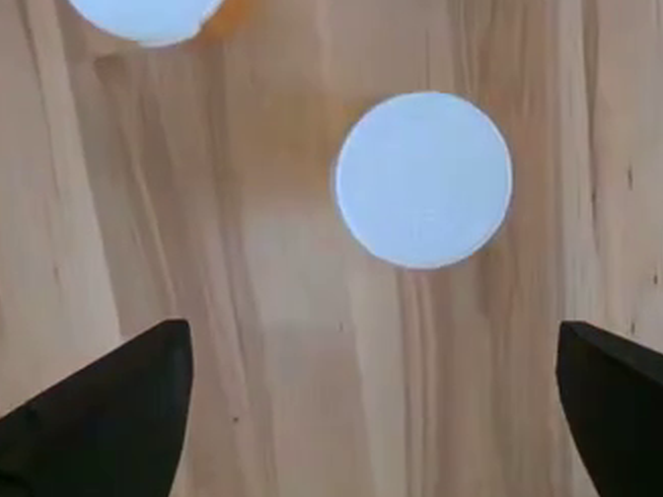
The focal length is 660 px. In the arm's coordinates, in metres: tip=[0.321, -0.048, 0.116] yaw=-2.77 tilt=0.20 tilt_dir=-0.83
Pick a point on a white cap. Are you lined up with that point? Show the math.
White cap: pixel (424, 163)
Spot straight below the gripper: (377, 266)
Offset right in the image ≈ 0.011 m
Offset up in the image ≈ 0.027 m
Image right, in the arm's axes = (cos(yaw), sin(yaw)) = (cos(-2.77), sin(-2.77)) = (-0.932, -0.363)
Image up, in the arm's axes = (-sin(yaw), cos(yaw)) = (0.363, -0.932)
Move = offset right × image right + offset up × image up = 0.011 × (-0.932, -0.363) + 0.027 × (0.363, -0.932) = (0.000, -0.029) m
Target = tip + move = (0.321, -0.048) + (0.000, -0.029) = (0.321, -0.077) m
Distance to move = √(0.000² + (-0.029)²) = 0.029 m
Lined up (within 0.02 m)? 0.029 ≥ 0.02, so no
